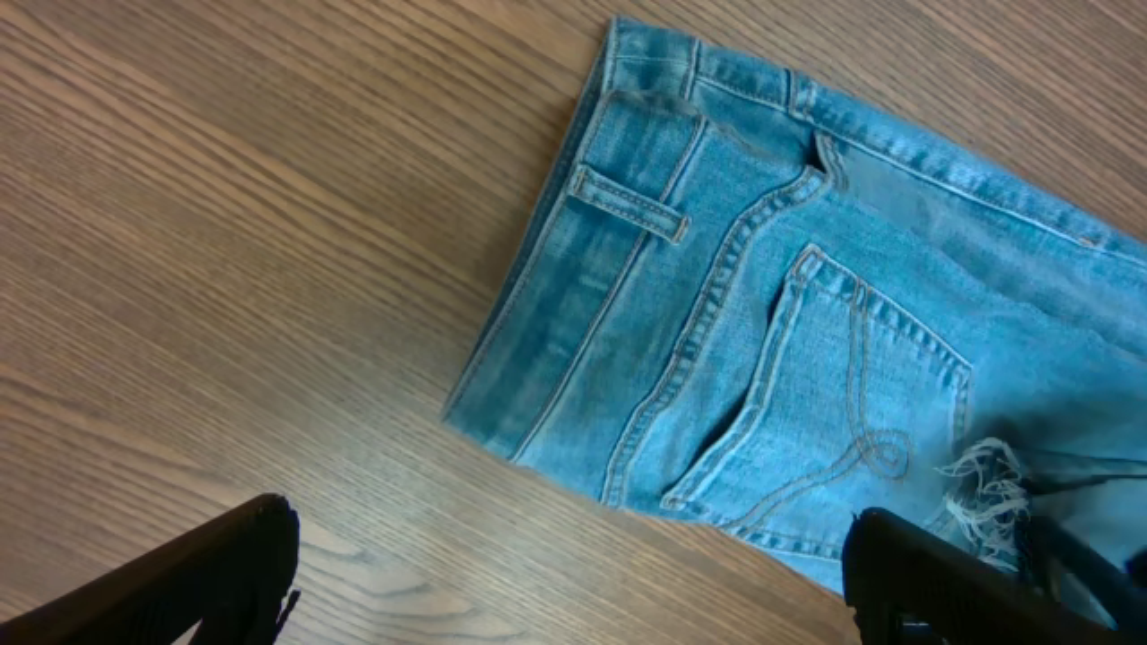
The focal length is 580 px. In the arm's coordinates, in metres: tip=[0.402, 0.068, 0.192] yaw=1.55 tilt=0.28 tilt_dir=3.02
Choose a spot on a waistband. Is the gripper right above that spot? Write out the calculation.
Waistband: at (538, 314)
Spot straight below the gripper: (563, 343)
Offset right in the picture ≈ -0.009 m
Offset up in the picture ≈ 0.011 m
Picture right, in the arm's axes = (cos(yaw), sin(yaw)) = (cos(1.55), sin(1.55)) = (0.021, 1.000)
Picture up, in the arm's axes = (-sin(yaw), cos(yaw)) = (-1.000, 0.021)
Move = offset right * picture right + offset up * picture up = -0.009 * (0.021, 1.000) + 0.011 * (-1.000, 0.021) = (-0.011, -0.009) m
New position = tip + move = (0.402, 0.068) + (-0.011, -0.009) = (0.391, 0.059) m
Distance to move = sqrt((-0.011)^2 + (-0.009)^2) = 0.014 m
Lined up (within 0.02 m)? 0.014 < 0.02, so yes
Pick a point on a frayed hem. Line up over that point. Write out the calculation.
Frayed hem: at (975, 481)
Spot straight below the gripper: (563, 343)
Offset right in the picture ≈ 0.202 m
Offset up in the picture ≈ -0.074 m
Picture right, in the arm's axes = (cos(yaw), sin(yaw)) = (cos(1.55), sin(1.55)) = (0.021, 1.000)
Picture up, in the arm's axes = (-sin(yaw), cos(yaw)) = (-1.000, 0.021)
Move = offset right * picture right + offset up * picture up = 0.202 * (0.021, 1.000) + (-0.074) * (-1.000, 0.021) = (0.078, 0.200) m
New position = tip + move = (0.402, 0.068) + (0.078, 0.200) = (0.480, 0.268) m
Distance to move = sqrt(0.078^2 + 0.200^2) = 0.215 m
Lined up already (within 0.02 m)? 0.215 >= 0.02, so no
